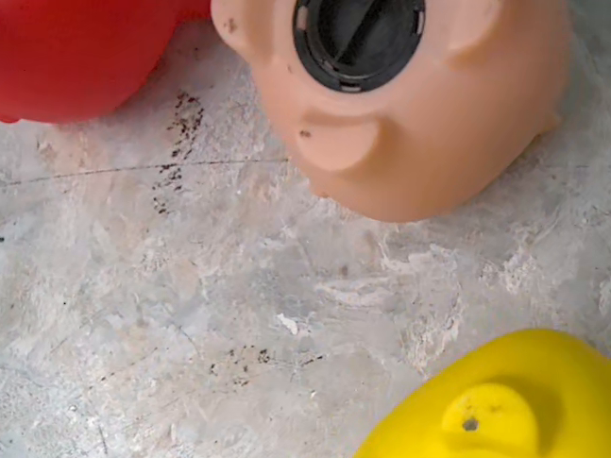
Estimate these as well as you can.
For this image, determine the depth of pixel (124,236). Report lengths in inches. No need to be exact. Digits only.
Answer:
13
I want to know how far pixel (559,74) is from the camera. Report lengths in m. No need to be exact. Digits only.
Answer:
0.22
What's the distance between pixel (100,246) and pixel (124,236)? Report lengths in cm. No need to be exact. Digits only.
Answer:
1
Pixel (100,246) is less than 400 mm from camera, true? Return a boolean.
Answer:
True
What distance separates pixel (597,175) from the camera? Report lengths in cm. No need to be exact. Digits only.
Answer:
27
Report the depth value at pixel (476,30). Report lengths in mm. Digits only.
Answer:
195
